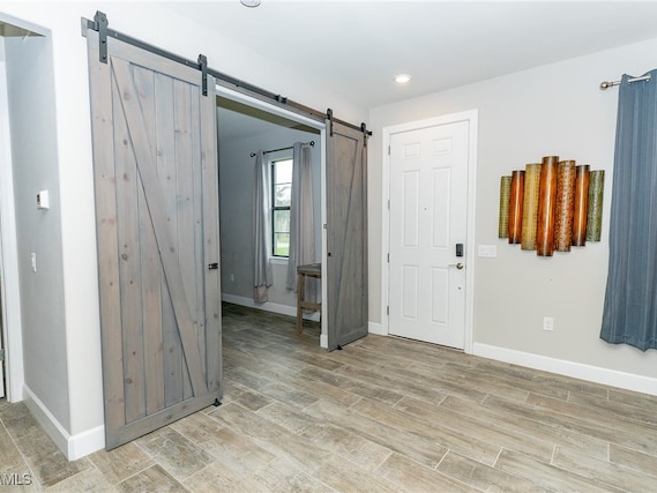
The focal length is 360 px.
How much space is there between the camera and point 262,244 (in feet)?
17.9

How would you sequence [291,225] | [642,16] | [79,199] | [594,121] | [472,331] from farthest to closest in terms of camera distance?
[291,225] > [472,331] > [594,121] > [642,16] > [79,199]

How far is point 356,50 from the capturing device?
2859mm

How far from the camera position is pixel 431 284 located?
395 cm

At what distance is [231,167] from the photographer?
6.15 meters

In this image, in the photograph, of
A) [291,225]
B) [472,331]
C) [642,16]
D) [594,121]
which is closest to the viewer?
[642,16]

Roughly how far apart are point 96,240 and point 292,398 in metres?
1.75

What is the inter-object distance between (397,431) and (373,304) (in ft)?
6.98

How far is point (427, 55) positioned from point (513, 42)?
623 mm

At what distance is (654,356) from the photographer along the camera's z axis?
9.27 ft

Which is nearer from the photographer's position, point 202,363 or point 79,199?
point 79,199

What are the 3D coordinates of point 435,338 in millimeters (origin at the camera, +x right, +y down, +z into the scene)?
(1170, 1008, 3957)

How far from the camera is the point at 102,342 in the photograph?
200 centimetres

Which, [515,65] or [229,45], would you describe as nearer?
[229,45]

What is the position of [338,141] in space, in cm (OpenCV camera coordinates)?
(11, -110, 378)

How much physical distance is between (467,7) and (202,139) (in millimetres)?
1913

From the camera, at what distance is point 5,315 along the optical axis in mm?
2568

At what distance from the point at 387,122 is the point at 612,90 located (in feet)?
6.61

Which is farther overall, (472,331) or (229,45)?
(472,331)

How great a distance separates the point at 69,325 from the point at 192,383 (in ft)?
2.87

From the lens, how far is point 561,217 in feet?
10.2

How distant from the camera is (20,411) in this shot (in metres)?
2.48

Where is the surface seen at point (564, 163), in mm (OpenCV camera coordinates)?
(1987, -702, 3086)
